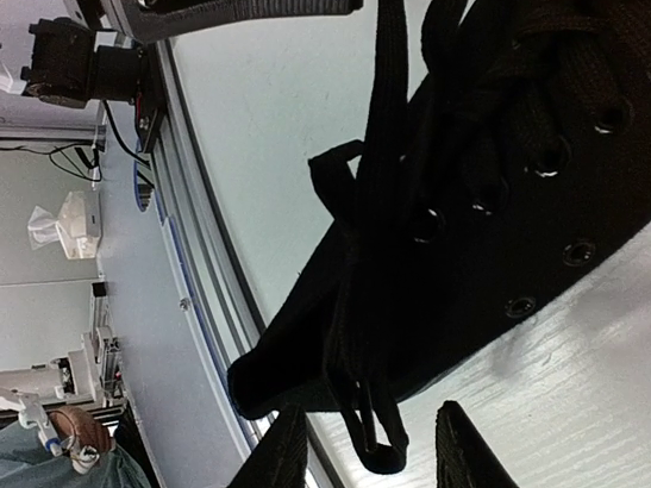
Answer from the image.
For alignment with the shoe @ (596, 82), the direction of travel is right.
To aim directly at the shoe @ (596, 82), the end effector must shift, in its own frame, up.
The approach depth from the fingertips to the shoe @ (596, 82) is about 14 mm.
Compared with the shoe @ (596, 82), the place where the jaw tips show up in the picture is lower.
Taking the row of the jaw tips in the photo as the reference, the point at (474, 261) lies above it.
